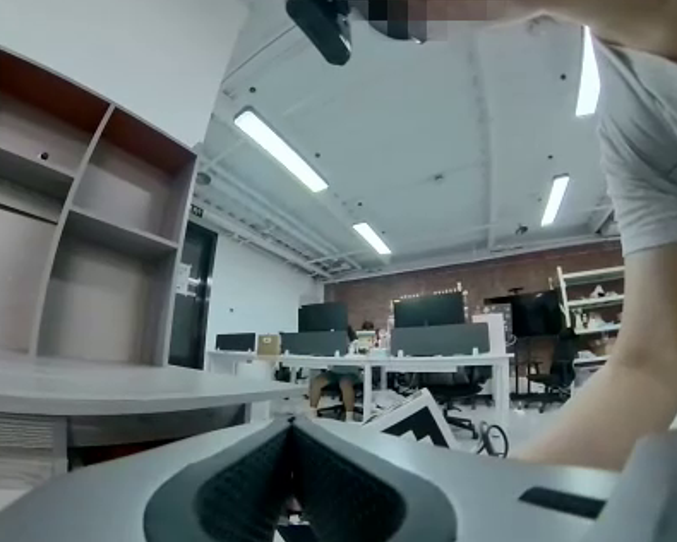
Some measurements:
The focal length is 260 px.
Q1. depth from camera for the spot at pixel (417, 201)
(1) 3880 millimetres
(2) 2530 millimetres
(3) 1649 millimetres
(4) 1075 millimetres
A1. 1

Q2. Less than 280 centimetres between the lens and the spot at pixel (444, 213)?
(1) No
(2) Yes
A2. 1

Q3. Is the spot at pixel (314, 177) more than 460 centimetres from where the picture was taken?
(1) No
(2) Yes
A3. 1

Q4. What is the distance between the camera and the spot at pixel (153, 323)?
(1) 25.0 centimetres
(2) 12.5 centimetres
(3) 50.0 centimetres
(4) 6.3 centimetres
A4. 3

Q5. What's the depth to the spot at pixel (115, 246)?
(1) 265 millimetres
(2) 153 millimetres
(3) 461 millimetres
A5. 3

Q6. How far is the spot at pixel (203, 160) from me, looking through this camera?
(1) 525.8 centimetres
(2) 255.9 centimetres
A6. 2

